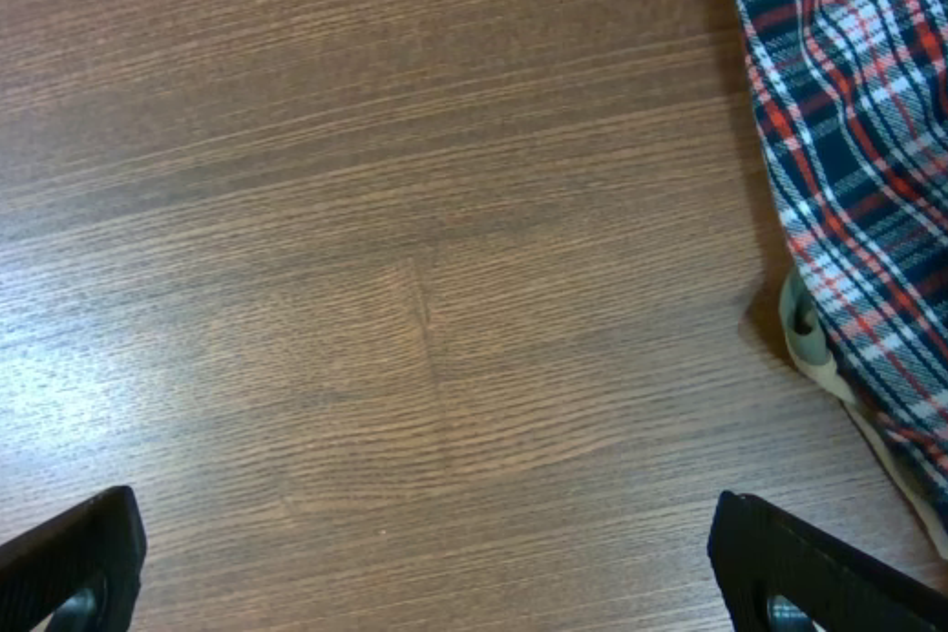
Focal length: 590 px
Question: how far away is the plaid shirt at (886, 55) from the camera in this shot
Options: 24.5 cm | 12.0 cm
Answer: 24.5 cm

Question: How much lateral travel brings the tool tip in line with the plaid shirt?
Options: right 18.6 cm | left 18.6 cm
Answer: right 18.6 cm

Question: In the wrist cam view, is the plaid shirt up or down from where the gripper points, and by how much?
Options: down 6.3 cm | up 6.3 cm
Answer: up 6.3 cm

